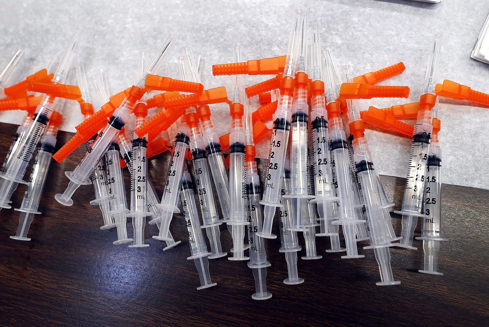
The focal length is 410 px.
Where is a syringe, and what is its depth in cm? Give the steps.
Pixel: (280, 131)
Edge pixels: (264, 237), (298, 10)
Size in the image = √((298 − 264)² + (237 − 10)²) = 230 px
Physical size ≈ 14.3 cm
Distance from the camera = focal length × physical size ÷ size in the image = 410 × 14.3 ÷ 230 = 25.5 cm
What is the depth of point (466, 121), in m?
0.28
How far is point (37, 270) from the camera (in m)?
0.28
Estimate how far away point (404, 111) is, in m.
0.27
